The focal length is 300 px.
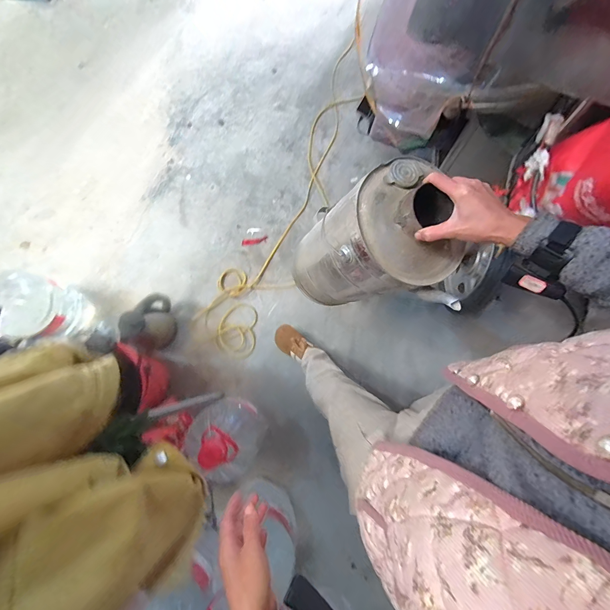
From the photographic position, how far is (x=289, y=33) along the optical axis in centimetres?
158.3

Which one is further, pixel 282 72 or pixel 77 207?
pixel 282 72

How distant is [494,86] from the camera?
2.376 ft

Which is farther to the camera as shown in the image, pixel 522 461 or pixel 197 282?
pixel 197 282

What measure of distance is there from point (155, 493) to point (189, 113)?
1604 millimetres

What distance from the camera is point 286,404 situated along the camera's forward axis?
1.216m

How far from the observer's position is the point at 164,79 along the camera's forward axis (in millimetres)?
1553

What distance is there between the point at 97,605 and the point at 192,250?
1211 millimetres

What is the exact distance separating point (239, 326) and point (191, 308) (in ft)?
0.701

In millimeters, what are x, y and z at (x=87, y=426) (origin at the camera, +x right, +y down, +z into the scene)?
(-311, 174, 435)

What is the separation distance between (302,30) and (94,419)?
200.2 centimetres

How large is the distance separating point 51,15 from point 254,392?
2.147 m

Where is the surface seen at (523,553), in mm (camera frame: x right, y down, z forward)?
(117, 133, 163)

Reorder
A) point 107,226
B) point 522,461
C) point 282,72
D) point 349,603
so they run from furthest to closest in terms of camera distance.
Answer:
point 282,72, point 107,226, point 349,603, point 522,461

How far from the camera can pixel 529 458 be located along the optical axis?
23.4 cm

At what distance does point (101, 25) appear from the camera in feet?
5.074

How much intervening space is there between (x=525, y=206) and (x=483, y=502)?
680mm

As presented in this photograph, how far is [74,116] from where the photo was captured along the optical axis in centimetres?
149.6

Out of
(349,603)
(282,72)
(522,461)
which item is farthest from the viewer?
(282,72)

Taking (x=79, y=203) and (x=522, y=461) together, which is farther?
(x=79, y=203)

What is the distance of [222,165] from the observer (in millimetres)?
1392

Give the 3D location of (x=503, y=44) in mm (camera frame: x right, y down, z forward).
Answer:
(385, -506, 591)

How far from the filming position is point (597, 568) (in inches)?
5.58
